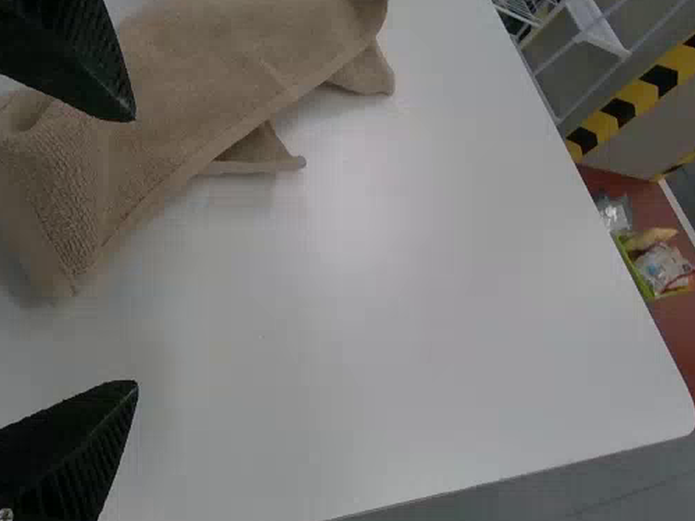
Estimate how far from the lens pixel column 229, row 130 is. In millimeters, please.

About 341 millimeters.

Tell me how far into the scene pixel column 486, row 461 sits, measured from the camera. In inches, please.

About 13.6 inches.

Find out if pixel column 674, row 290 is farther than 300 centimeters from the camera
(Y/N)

N.

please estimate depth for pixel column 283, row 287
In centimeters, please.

About 33.1 centimeters.

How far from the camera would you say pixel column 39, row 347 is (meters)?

About 0.247 meters.

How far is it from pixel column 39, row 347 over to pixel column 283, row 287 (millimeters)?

About 133 millimeters.

